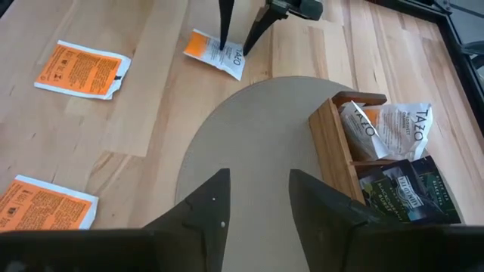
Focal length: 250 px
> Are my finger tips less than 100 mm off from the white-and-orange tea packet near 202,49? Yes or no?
no
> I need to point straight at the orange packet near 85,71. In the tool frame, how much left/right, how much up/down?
You'd move 7.4 in to the left and 1.1 in up.
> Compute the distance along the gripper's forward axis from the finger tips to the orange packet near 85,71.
The orange packet near 85,71 is 7.4 in ahead.
